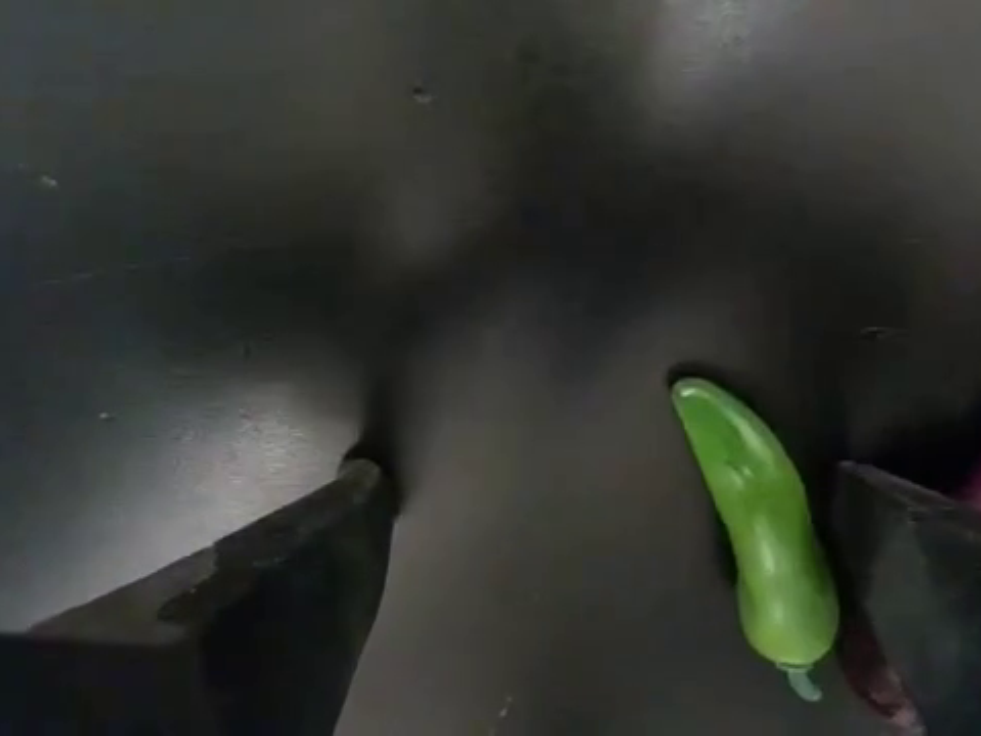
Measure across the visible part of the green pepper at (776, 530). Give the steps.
Real size ≈ 1.3 cm
Edge pixels: (730, 545), (810, 520)
Size in the image = √((810 - 730)² + (545 - 520)²) = 84 px
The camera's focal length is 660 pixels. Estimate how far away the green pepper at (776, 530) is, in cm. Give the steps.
Distance from the camera = focal length × real size / size in the image = 660 × 1.3 / 84 = 10.2 cm
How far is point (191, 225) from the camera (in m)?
0.089
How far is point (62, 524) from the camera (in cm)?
11.0
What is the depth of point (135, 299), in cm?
9.3
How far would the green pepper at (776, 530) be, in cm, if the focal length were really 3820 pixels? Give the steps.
Distance from the camera = focal length × real size / size in the image = 3820 × 1.3 / 84 = 59.1 cm
